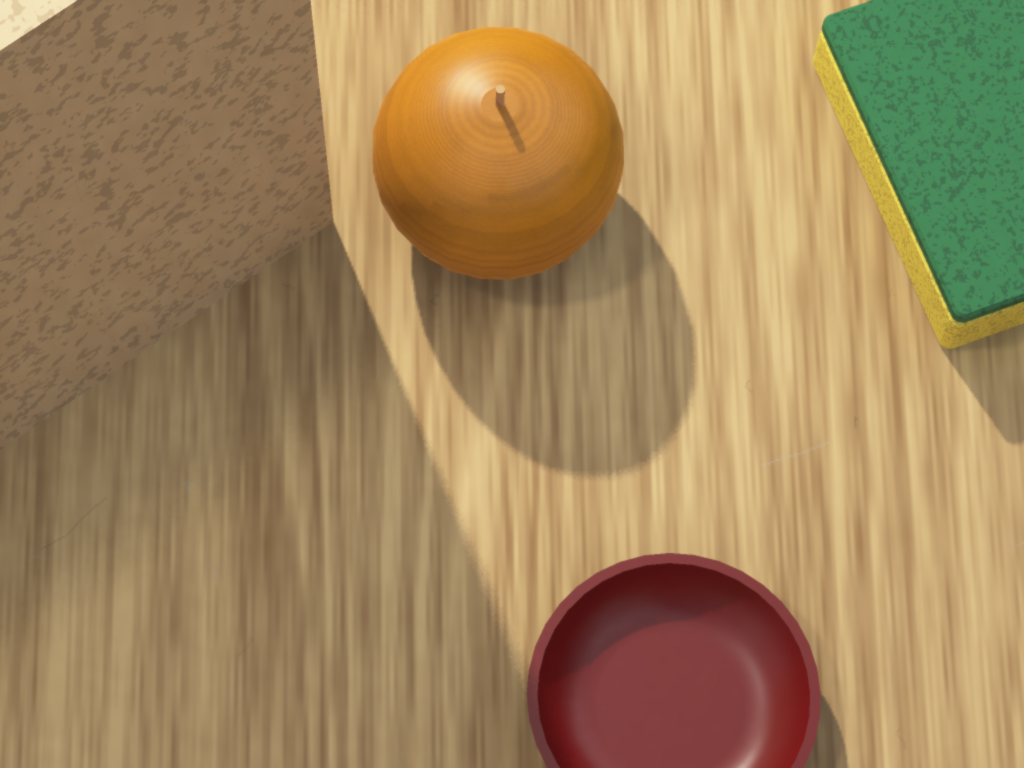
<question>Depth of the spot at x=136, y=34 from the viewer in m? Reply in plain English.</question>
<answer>0.685 meters.</answer>
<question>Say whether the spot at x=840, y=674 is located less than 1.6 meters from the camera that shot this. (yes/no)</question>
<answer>yes</answer>
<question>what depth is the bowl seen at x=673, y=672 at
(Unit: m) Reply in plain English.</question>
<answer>0.824 meters, roughly.</answer>
